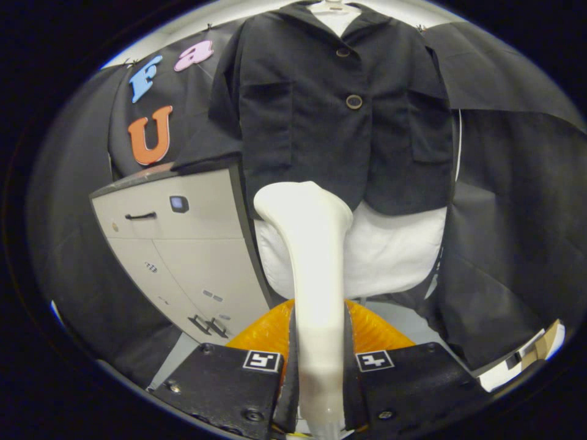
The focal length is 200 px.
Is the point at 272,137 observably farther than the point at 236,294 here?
No

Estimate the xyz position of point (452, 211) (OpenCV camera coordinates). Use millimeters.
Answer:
(750, -49, 712)

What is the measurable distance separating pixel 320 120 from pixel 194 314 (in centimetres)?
73.6

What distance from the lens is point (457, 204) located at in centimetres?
67.5

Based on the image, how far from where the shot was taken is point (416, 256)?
0.985 ft

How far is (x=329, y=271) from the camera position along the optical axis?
122mm

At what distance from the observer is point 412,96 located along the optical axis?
20.9 cm

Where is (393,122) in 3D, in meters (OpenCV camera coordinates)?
(0.144, -0.172, 0.234)

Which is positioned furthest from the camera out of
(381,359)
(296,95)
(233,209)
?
(233,209)

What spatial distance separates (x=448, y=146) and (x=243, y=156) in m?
0.34

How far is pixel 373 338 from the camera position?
78 millimetres

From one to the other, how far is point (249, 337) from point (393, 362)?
73mm

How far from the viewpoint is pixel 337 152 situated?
25.2 centimetres

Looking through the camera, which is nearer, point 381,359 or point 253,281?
point 381,359

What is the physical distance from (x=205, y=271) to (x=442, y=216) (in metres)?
0.51

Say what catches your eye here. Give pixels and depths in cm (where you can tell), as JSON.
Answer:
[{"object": "jacket", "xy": [342, 110], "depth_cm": 22.8}, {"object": "hanger", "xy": [333, 7]}]

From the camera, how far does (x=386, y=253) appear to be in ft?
1.00

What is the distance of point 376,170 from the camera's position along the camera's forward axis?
0.26 metres
